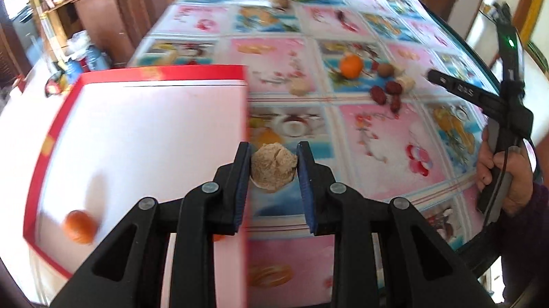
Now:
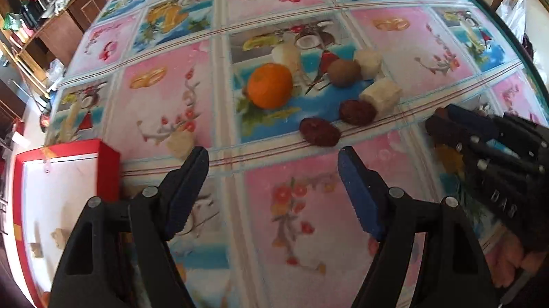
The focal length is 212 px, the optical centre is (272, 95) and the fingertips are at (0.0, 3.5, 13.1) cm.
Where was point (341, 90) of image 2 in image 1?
[383, 79]
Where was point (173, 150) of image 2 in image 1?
[289, 90]
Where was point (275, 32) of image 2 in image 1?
[344, 44]
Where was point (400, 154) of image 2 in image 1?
[415, 113]
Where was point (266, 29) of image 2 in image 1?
[339, 42]
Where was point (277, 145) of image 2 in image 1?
[354, 96]
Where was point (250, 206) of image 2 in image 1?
[343, 121]
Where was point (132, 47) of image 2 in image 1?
[233, 28]
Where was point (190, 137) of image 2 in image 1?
[300, 85]
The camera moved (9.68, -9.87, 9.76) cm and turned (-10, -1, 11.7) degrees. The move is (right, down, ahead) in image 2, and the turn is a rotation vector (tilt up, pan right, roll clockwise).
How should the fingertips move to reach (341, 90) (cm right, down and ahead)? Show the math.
Match in image 1: (383, 79)
Lens distortion: too large to triangulate
Depth ≈ 16.4 cm
Right of the camera ≈ 5.5 cm
Down from the camera ≈ -0.4 cm
Offset = (right, down, depth) − fingertips = (5.5, -0.4, 16.4) − (0.0, 3.5, 13.1) = (5.5, -3.9, 3.3) cm
Between the fingers? no
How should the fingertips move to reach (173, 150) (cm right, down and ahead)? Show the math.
Match in image 1: (289, 90)
Lens distortion: too large to triangulate
Depth ≈ 13.9 cm
Right of the camera ≈ -7.2 cm
Down from the camera ≈ 4.0 cm
Offset = (right, down, depth) − fingertips = (-7.2, 4.0, 13.9) − (0.0, 3.5, 13.1) = (-7.2, 0.5, 0.8) cm
Between the fingers? no
